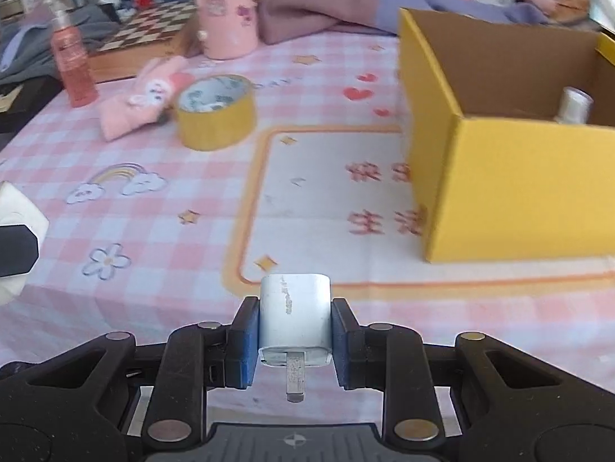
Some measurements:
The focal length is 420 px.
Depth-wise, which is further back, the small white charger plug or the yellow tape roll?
The yellow tape roll
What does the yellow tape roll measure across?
8.1 cm
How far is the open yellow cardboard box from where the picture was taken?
22.2 cm
